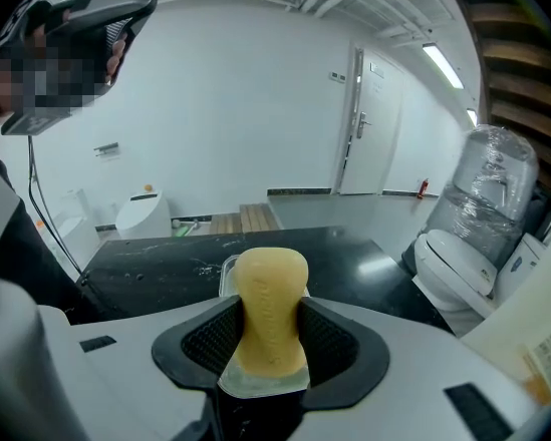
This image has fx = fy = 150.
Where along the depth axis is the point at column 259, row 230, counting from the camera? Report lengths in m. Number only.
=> 1.516
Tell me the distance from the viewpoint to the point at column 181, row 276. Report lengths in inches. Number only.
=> 6.5
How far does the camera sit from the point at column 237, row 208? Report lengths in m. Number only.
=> 1.874
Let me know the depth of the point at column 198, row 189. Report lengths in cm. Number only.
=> 159.8
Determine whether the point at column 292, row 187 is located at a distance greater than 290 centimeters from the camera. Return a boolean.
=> False
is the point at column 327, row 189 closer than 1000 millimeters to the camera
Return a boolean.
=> False
